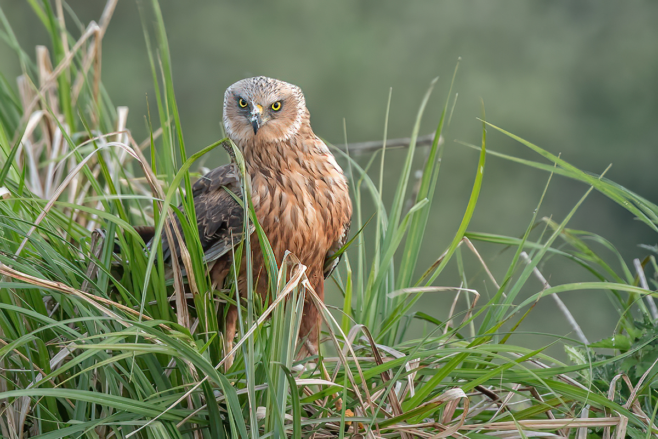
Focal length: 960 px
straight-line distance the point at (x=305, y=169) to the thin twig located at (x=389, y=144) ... 0.2 m.
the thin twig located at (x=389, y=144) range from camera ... 1.5 m.
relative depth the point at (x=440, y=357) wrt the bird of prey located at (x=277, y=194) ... -0.3 m.
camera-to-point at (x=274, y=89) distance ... 1.3 m.
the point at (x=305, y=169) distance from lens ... 1.3 m.
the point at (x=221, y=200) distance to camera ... 1.3 m.
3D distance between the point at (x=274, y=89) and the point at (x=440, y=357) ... 0.5 m.
